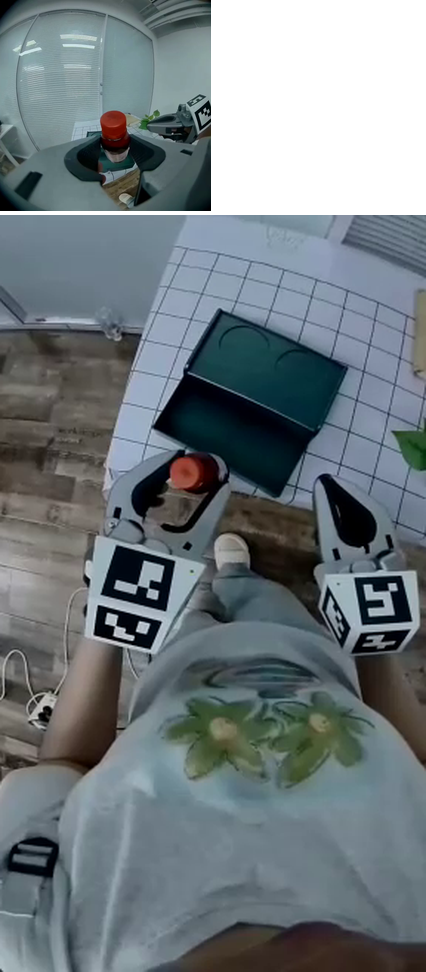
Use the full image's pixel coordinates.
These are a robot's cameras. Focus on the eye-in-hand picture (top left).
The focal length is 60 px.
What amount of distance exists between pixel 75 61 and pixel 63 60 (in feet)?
0.412

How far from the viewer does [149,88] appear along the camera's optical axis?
100.2 cm

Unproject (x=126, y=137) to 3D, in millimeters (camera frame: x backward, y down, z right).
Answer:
(-93, 54, 34)

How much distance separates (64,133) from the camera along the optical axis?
2.259 ft

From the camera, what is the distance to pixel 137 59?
78.1cm

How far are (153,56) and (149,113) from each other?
126.1cm

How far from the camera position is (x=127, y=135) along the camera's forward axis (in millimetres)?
95

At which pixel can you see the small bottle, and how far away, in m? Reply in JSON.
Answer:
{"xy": [114, 138], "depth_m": 0.084}

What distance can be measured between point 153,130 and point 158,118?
0.151 feet

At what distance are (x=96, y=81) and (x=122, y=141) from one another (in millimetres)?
687

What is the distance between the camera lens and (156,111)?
410 mm

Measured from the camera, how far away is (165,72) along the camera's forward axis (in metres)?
0.740

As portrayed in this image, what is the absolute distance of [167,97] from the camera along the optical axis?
774 mm

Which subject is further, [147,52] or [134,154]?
[147,52]

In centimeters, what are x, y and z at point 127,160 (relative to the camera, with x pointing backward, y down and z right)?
(-25.1, 29.3, 10.7)

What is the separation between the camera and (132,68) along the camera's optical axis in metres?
0.791

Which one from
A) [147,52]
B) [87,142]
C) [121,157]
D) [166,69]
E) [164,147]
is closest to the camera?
[164,147]

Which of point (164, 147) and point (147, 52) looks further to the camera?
point (147, 52)
